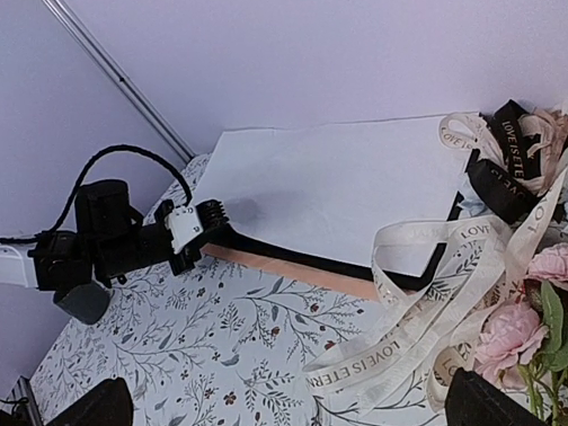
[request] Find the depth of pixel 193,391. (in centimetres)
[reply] 42.7 centimetres
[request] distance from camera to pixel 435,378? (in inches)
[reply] 10.7 inches
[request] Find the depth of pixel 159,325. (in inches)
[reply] 22.0 inches
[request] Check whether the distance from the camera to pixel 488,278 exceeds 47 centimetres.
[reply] no
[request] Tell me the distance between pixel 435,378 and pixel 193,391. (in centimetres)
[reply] 29.1 centimetres
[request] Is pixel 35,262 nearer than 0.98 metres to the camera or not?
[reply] yes
